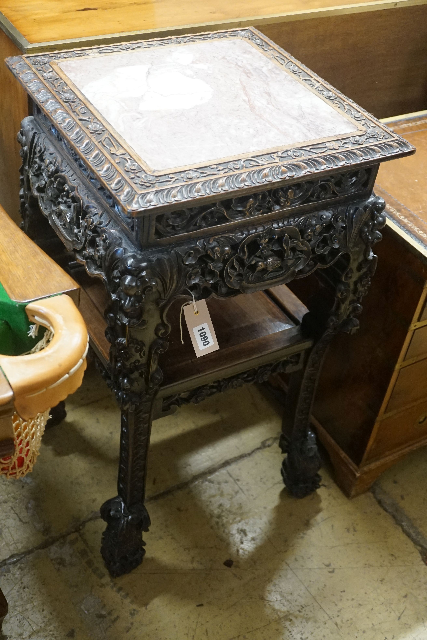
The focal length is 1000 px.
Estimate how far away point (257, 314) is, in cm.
176.7
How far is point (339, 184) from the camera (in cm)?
152.8
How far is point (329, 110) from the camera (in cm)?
158.7
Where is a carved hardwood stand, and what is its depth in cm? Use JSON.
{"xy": [200, 256], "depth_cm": 145.3}
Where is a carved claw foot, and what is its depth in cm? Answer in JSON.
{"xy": [123, 536], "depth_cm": 175.1}
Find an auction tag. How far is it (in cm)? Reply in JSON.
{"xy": [200, 328], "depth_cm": 159.8}
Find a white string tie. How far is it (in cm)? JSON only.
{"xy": [181, 313], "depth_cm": 164.2}
